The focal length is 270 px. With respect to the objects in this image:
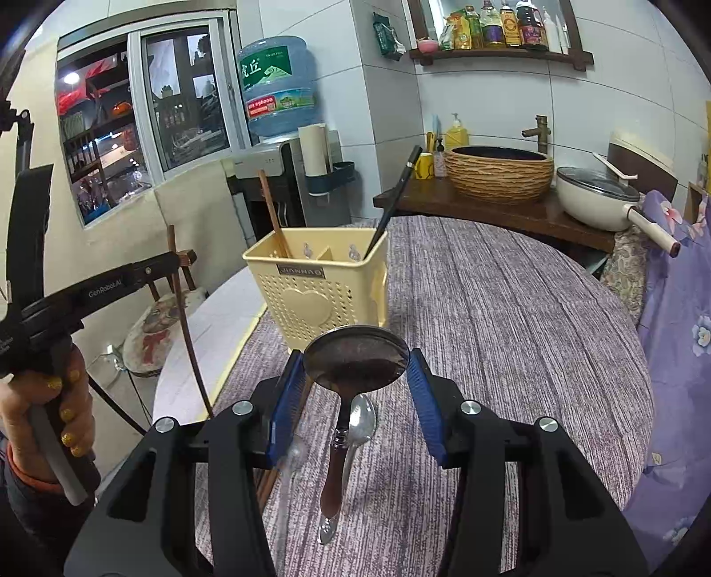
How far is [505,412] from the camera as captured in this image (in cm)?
23.1

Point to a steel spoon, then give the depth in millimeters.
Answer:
[359, 426], 244 millimeters

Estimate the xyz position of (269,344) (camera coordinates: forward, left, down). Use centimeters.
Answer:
(37.4, 12.5, 8.3)

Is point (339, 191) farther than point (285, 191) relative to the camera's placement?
Yes

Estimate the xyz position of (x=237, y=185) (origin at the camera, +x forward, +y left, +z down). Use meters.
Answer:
(0.980, 0.482, -0.407)

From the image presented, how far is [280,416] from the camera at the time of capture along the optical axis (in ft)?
0.255

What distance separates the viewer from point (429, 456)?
21.3 cm

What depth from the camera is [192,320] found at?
0.447m

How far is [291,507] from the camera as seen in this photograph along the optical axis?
0.184 metres

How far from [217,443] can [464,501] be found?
2.53 inches

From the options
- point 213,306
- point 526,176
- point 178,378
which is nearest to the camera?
point 178,378

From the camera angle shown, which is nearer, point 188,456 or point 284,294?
point 188,456

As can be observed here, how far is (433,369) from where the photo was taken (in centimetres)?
30.0

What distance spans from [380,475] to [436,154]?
1079mm

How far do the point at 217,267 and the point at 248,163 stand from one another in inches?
17.16

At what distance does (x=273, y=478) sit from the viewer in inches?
8.22

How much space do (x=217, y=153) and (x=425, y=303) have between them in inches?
39.36

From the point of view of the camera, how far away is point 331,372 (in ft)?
0.387

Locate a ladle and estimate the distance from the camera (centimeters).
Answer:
[355,355], 11.6 centimeters
